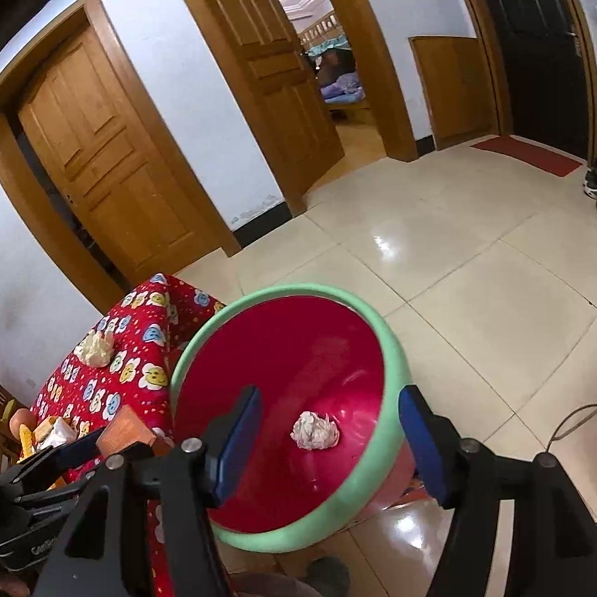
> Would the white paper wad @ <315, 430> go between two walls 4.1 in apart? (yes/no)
Yes
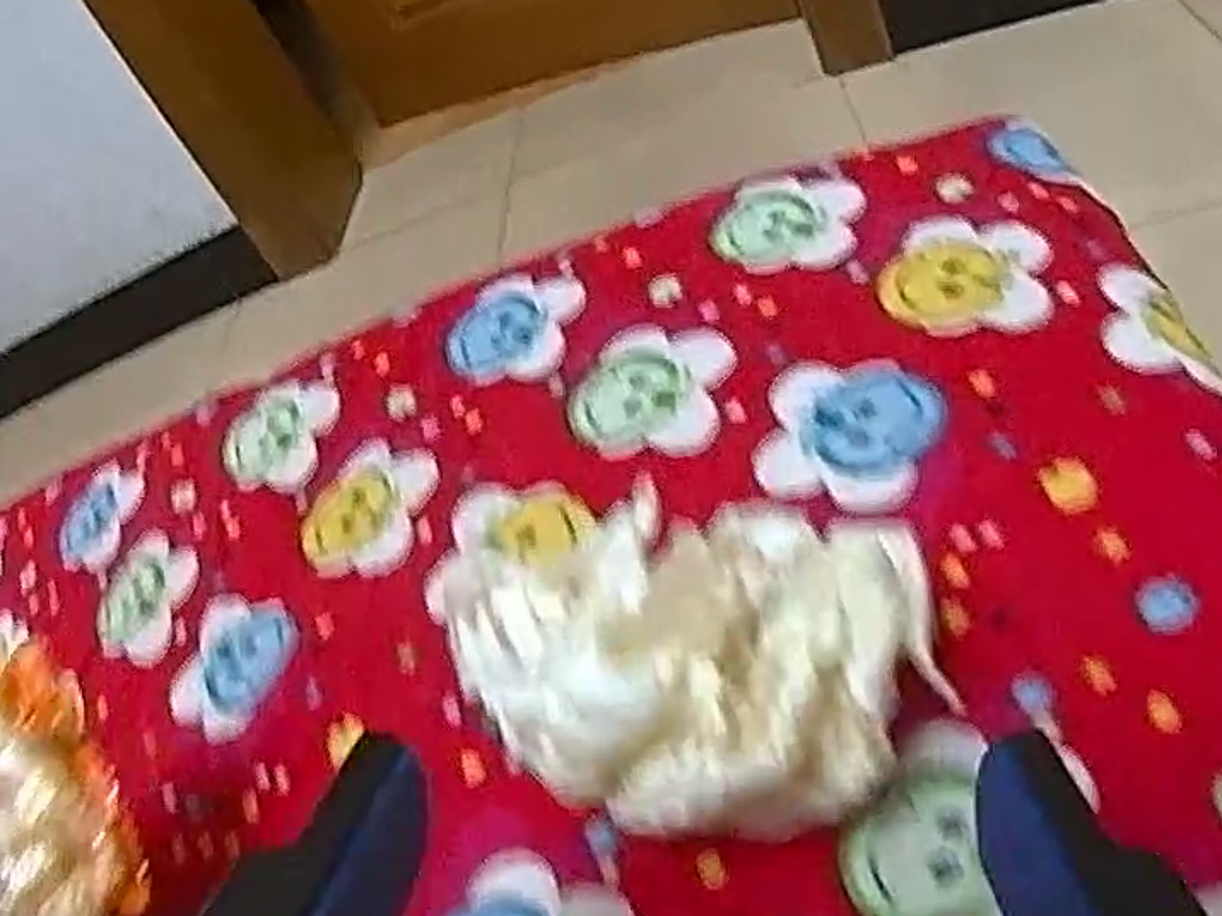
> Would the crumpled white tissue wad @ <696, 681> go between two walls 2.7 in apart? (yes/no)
Yes
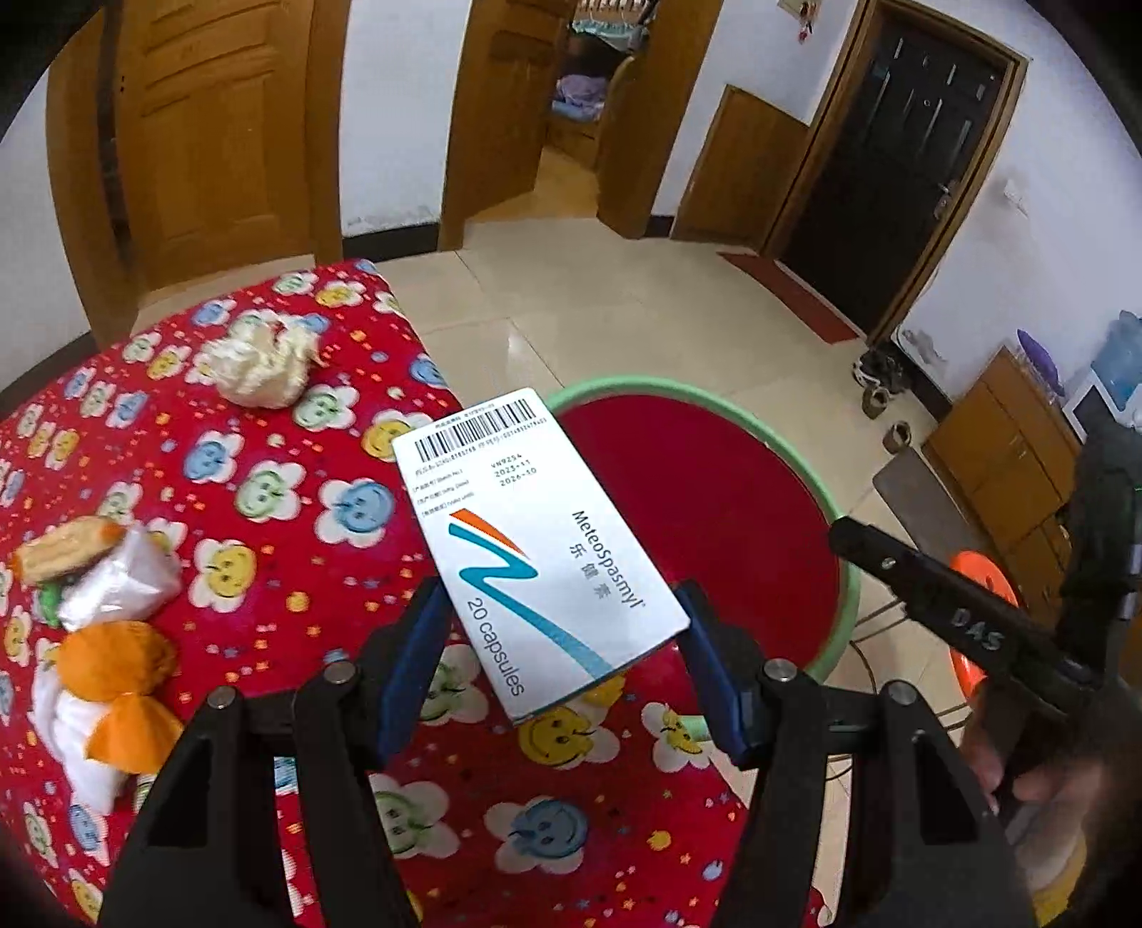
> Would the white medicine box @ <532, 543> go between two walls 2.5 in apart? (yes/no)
Yes
